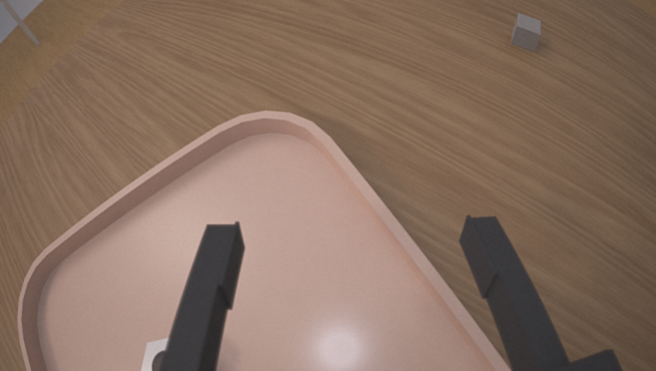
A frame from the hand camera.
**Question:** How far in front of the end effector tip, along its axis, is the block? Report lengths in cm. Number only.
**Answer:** 16.1

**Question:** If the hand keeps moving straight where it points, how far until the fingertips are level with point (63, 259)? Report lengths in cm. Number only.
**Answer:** 4.6

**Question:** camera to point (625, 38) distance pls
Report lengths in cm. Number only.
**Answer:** 23.5

